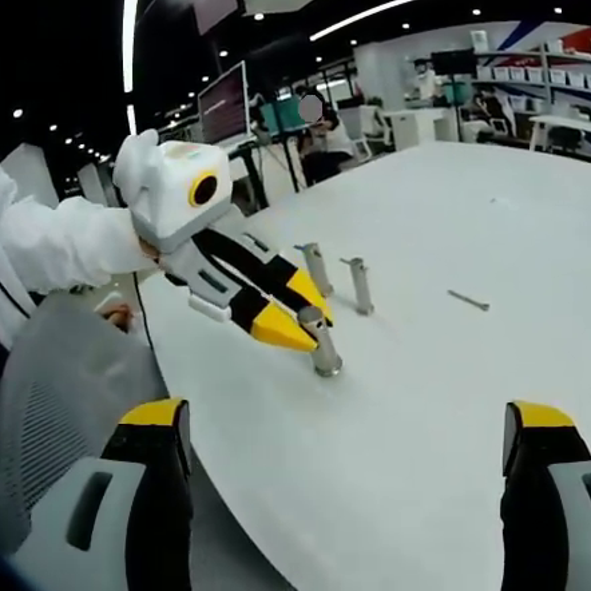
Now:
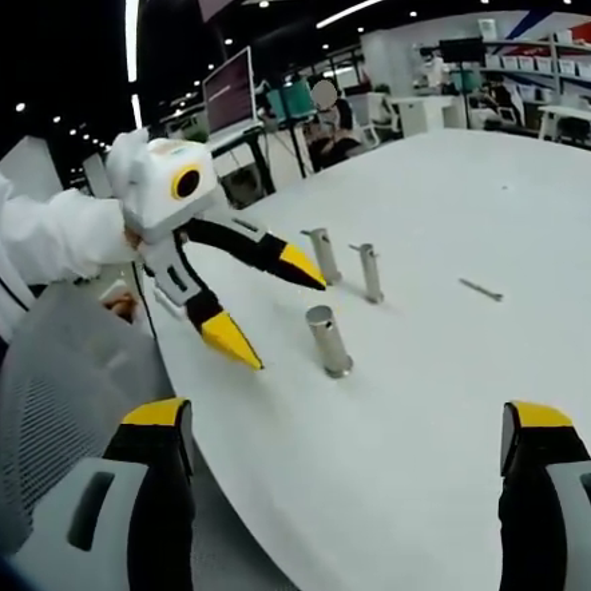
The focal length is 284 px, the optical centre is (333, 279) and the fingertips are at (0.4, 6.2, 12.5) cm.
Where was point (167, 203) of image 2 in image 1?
[184, 211]
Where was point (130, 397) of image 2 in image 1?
[126, 404]
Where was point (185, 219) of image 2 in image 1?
[198, 229]
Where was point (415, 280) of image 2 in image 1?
[405, 292]
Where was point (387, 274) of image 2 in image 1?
[376, 287]
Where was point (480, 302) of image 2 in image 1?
[469, 312]
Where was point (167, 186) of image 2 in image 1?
[184, 192]
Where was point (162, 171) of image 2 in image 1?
[179, 176]
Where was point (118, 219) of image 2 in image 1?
[128, 228]
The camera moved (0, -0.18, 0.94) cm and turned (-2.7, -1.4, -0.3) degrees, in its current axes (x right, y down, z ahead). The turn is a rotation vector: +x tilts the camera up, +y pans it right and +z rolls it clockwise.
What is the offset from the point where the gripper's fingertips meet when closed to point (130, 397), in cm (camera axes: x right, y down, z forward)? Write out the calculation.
Same point in image 1: (126, 404)
Lens distortion: too large to triangulate
Depth: about 20.8 cm
Right of the camera: about -20.0 cm
Down from the camera: about 11.6 cm
Offset = (right, down, depth) - fingertips = (-20.0, 11.6, 20.8) - (0.4, 6.2, 12.5) = (-20.4, 5.4, 8.3) cm
If I closed now, would that point be between the fingertips? no
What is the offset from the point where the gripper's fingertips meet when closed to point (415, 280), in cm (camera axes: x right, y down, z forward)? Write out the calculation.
Same point in image 1: (405, 292)
Lens distortion: small
Without the rotation = (405, 292) rotated by (2.7, 1.4, 0.3) degrees = (412, 279)
Shift in x = 412 - 415 = -3 px, too small to triangulate
Depth: about 30.3 cm
Right of the camera: about 9.0 cm
Down from the camera: about 0.0 cm
Offset = (right, down, depth) - fingertips = (9.0, 0.0, 30.3) - (0.4, 6.2, 12.5) = (8.6, -6.2, 17.8) cm
If I closed now, would that point be between the fingertips? no
